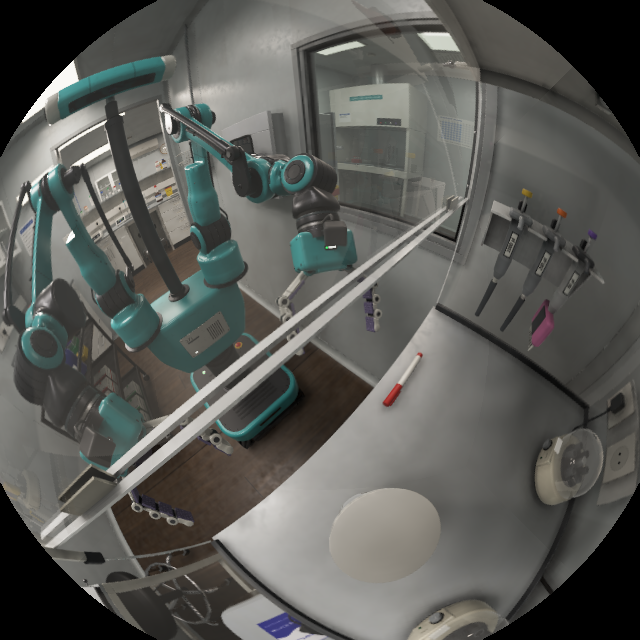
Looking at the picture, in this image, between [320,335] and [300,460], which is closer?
[300,460]

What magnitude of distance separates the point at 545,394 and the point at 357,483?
492 millimetres

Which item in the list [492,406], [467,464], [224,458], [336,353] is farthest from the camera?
[336,353]

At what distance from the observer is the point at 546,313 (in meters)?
0.218

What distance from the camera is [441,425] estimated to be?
1.026ft

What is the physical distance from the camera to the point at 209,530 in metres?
0.647

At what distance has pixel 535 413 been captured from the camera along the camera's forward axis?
0.273m

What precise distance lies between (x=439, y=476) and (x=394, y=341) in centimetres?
71.1

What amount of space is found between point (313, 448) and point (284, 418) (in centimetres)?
24.1

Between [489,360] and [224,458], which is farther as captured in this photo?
[224,458]

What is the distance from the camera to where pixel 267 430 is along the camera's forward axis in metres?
1.001

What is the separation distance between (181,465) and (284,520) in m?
1.172

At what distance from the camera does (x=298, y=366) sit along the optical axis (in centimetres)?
136.6

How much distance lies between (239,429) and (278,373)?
0.349m

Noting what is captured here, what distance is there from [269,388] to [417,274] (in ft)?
2.732

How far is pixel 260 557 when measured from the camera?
6.97 inches

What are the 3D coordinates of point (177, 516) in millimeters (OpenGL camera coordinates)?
(-176, -242, -144)

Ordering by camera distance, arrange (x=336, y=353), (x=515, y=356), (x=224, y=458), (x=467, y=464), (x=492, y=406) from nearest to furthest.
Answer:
(x=467, y=464) < (x=492, y=406) < (x=515, y=356) < (x=224, y=458) < (x=336, y=353)

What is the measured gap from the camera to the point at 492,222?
11.15 inches

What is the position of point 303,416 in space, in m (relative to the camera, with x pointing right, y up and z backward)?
(-0.093, -0.545, -1.136)

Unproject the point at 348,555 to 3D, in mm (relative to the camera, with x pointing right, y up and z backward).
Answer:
(27, -219, -113)

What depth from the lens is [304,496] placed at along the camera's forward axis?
0.256m
